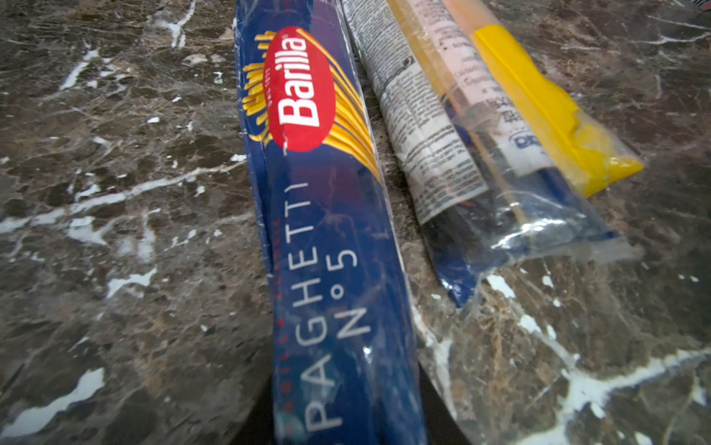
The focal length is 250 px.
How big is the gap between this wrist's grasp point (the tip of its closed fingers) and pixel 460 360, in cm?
5.6

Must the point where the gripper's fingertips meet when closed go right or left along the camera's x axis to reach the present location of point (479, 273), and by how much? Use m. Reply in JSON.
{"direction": "right", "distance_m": 0.061}

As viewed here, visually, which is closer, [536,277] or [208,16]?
[536,277]

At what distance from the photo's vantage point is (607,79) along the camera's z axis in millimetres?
230

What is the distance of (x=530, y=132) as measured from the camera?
0.11 meters

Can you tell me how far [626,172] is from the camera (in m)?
0.14

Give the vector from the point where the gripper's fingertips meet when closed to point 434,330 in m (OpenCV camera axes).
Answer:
(0.041, 0.000, 0.024)

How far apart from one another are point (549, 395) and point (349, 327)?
0.11 m

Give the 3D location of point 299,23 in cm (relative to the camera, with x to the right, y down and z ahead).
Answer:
(-2.5, -8.9, 12.4)

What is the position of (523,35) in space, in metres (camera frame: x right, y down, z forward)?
(0.175, -0.168, 0.250)

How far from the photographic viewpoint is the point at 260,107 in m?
0.10

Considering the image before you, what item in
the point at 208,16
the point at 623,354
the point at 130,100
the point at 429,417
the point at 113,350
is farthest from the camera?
the point at 208,16

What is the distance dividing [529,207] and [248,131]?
119 mm

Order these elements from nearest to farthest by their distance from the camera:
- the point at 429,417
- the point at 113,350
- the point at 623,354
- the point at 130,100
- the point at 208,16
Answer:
the point at 429,417 < the point at 113,350 < the point at 623,354 < the point at 130,100 < the point at 208,16

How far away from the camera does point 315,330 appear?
61 millimetres

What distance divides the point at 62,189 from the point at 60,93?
72 millimetres

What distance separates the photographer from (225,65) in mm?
183

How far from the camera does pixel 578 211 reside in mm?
100

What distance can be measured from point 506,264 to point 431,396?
69 mm

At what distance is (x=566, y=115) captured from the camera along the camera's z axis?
14.1 cm

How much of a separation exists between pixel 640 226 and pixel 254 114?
9.29 inches

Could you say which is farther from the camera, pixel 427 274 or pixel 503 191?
pixel 427 274

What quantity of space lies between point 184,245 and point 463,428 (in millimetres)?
146

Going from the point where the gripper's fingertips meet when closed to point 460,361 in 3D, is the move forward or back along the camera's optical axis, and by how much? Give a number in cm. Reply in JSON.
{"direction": "forward", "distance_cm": 1.9}

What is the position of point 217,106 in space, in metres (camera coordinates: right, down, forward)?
(-0.087, -0.067, 0.165)

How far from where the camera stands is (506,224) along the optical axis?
10.3 centimetres

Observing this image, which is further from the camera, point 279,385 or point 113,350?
point 113,350
